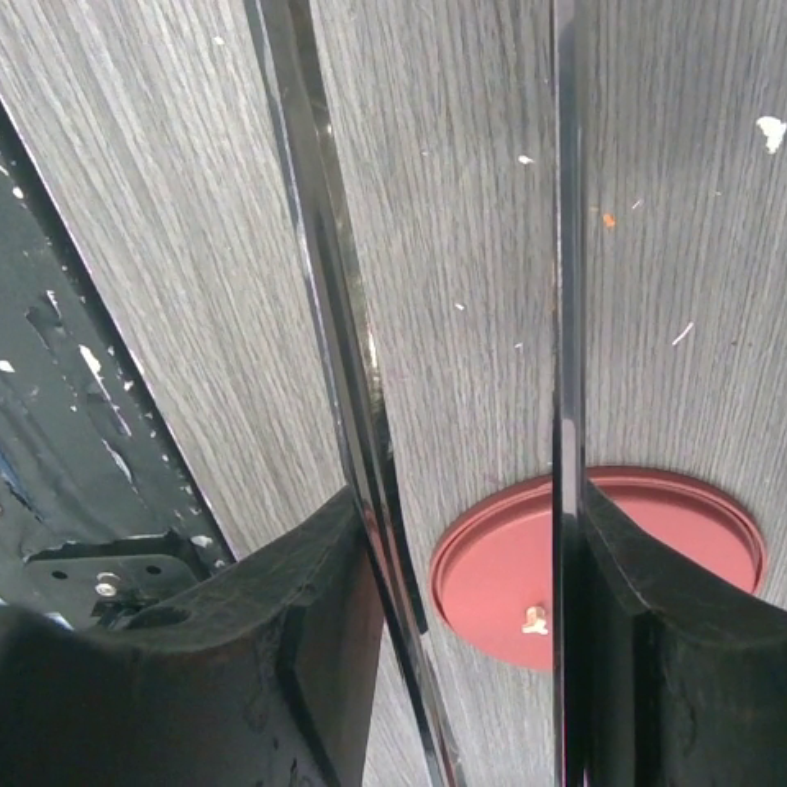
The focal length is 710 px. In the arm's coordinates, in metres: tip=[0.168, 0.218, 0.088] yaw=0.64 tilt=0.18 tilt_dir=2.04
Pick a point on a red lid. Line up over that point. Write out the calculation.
Red lid: pixel (492, 558)
Going straight down, the gripper lands at: (467, 287)
Gap right in the picture ≈ 0.007 m
Gap up in the picture ≈ -0.124 m
Picture right, in the arm's axes = (cos(yaw), sin(yaw)) = (cos(0.64), sin(0.64)) = (0.802, 0.597)
Picture up, in the arm's axes = (-sin(yaw), cos(yaw)) = (-0.597, 0.802)
Move = gap right × picture right + gap up × picture up = 0.007 × (0.802, 0.597) + (-0.124) × (-0.597, 0.802) = (0.080, -0.095) m
Goal = tip + move = (0.168, 0.218) + (0.080, -0.095) = (0.248, 0.123) m
Distance to move = √(0.080² + (-0.095)²) = 0.124 m
Lined up before the move (within 0.02 m)? 0.124 ≥ 0.02, so no
